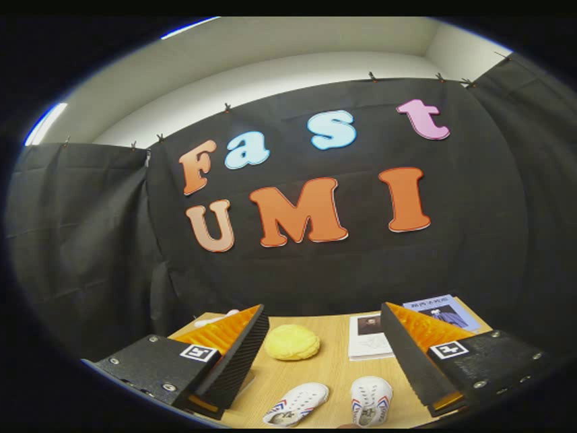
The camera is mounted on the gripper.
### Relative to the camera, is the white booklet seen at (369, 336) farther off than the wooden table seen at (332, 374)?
Yes

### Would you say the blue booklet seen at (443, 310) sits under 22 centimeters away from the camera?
No

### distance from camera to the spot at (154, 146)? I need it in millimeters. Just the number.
1082

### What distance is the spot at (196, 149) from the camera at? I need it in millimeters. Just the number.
1025

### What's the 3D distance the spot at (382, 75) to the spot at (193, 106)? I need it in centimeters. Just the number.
103.4

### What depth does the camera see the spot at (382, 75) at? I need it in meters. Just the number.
0.809

